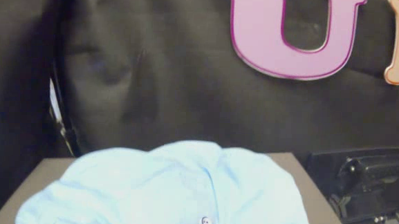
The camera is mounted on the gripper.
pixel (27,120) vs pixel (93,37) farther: pixel (93,37)
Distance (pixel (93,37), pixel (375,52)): 584 mm
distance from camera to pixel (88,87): 391 mm
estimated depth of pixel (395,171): 294 mm
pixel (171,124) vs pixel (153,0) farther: pixel (171,124)
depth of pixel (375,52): 394 mm
